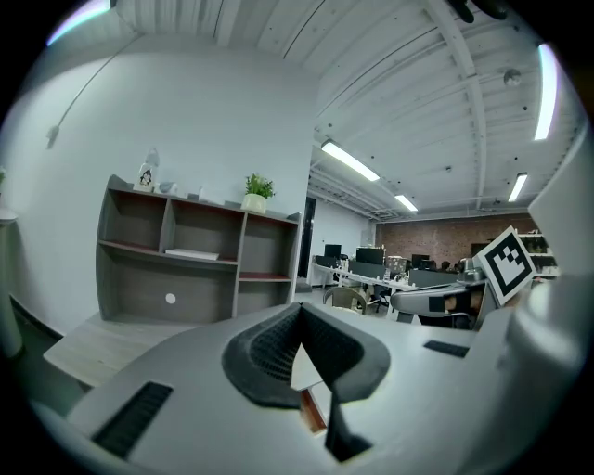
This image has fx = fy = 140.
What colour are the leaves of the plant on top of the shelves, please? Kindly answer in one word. Green
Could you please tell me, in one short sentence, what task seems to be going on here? The gripper seems to be holding or picking up a small item near a desk in an office, though the exact task isn't clear.
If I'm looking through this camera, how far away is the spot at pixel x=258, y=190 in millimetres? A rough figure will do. 574 mm.
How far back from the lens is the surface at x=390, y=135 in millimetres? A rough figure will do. 1578 mm.
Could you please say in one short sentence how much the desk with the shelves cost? I'm sorry, but the photo can't show what the desk cost.
